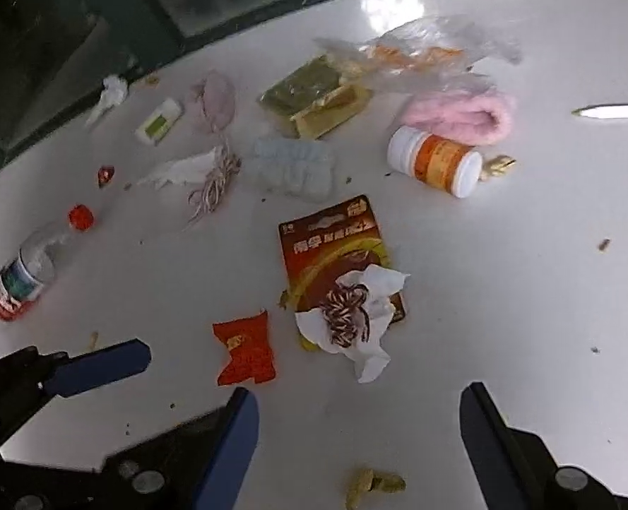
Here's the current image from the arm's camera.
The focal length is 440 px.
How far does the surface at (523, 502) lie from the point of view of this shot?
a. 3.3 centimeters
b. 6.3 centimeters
b
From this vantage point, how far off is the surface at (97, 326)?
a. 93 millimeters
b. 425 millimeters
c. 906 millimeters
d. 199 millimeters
b
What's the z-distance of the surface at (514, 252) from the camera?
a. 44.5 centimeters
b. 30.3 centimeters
b
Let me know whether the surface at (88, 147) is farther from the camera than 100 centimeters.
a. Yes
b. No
b
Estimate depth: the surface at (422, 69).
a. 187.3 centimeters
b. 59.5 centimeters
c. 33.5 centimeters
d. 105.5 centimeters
c
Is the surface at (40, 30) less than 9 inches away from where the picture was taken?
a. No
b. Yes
a
